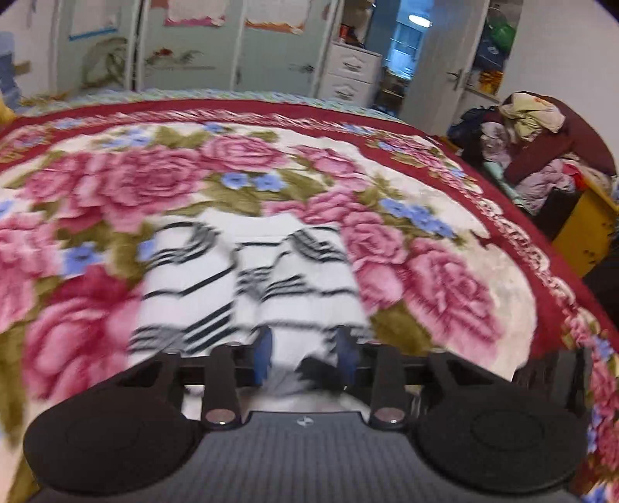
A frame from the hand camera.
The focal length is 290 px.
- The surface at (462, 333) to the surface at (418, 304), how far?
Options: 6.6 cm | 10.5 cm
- 6.6 cm
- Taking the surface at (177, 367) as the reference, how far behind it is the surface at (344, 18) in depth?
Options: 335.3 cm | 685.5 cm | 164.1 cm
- 164.1 cm
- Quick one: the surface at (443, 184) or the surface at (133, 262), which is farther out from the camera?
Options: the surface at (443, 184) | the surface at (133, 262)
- the surface at (443, 184)
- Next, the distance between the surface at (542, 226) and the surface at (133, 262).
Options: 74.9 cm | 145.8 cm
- 145.8 cm
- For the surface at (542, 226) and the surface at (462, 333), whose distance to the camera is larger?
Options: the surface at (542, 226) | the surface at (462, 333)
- the surface at (542, 226)
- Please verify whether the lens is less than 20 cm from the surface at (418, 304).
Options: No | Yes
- No
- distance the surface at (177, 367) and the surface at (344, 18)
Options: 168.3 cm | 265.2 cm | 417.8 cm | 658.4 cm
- 265.2 cm
